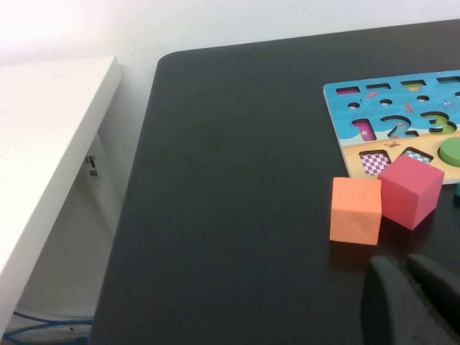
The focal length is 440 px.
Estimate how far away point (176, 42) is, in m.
0.69
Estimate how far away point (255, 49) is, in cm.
66.0
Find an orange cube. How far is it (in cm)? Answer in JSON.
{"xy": [356, 210], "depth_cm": 33.0}
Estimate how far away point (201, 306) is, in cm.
32.0
